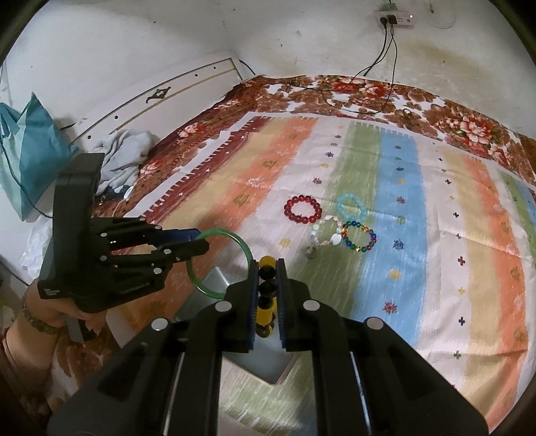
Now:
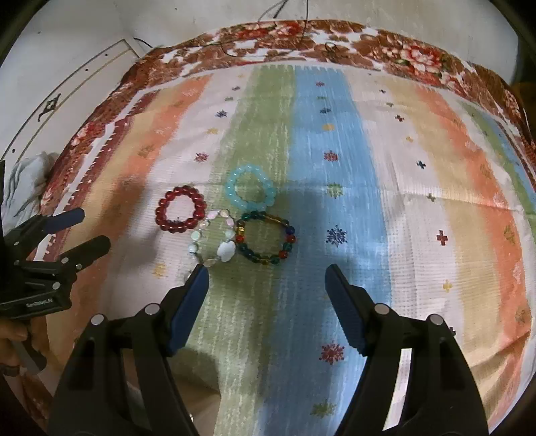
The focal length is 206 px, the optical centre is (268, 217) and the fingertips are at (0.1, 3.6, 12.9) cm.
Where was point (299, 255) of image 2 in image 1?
[377, 250]
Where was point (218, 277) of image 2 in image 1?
[328, 253]
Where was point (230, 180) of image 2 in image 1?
[338, 200]
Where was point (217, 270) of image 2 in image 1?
[328, 249]
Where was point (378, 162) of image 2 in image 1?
[428, 208]
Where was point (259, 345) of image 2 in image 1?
[347, 297]
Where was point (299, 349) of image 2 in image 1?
[371, 302]
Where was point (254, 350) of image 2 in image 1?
[343, 299]
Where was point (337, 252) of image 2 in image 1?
[398, 253]
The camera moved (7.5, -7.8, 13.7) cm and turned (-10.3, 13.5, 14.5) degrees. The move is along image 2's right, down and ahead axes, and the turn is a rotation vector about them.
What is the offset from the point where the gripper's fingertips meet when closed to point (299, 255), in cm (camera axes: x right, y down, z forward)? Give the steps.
In image 1: (377, 250)
Lens distortion: large, but it has little effect on this depth
Without the rotation = (377, 250) rotated by (10.3, -13.5, -14.5) degrees = (321, 192)
Parallax in y = 192 - 255 = -63 px
Pixels from centre = 192 - 217 = -25 px
Depth = (focal length * move down - pixels from centre * move ahead) / parallax = (206 * (-7.8) - (-25) * 13.7) / (-63) = (-1606.8 - (-342.5)) / (-63) = -1264.3 / (-63) = 20.1 cm
Right of the camera: about 3.2 cm
Down from the camera: about 3.8 cm
From the fingertips = (right, down, depth) - fingertips = (3.2, 3.8, 20.1) - (0.1, 3.6, 12.9) = (3.1, 0.2, 7.2) cm
Would the fingertips close on that exact spot? no
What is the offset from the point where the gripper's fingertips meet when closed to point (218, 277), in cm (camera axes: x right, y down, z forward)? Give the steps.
In image 1: (328, 253)
Lens distortion: small
Without the rotation = (328, 253) rotated by (10.3, -13.5, -14.5) degrees = (280, 206)
Parallax in y = 206 - 277 = -71 px
Pixels from centre = 206 - 217 = -11 px
Depth = (focal length * move down - pixels from centre * move ahead) / parallax = (206 * (-7.8) - (-11) * 13.7) / (-71) = (-1606.8 - (-150.7)) / (-71) = -1456.1 / (-71) = 20.5 cm
Right of the camera: about -5.2 cm
Down from the camera: about 6.3 cm
From the fingertips = (right, down, depth) - fingertips = (-5.2, 6.3, 20.5) - (0.1, 3.6, 12.9) = (-5.3, 2.7, 7.6) cm
Would the fingertips close on that exact spot? no
